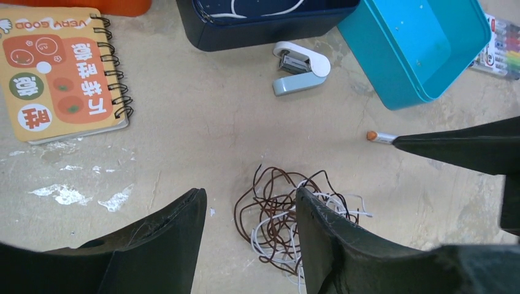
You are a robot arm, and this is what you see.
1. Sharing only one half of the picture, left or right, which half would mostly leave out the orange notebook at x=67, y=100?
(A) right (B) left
(A) right
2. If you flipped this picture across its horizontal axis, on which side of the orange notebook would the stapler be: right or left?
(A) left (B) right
(B) right
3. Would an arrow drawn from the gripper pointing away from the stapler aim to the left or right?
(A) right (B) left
(B) left
